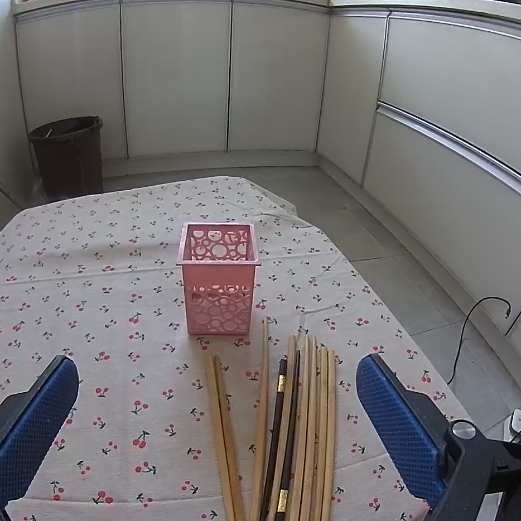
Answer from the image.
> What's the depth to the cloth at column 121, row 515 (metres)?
~0.213 m
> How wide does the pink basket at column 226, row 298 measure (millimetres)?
~67 mm
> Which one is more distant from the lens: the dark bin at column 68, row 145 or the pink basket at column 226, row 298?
the dark bin
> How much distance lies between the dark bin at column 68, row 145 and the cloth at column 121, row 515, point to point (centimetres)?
~100.6 cm
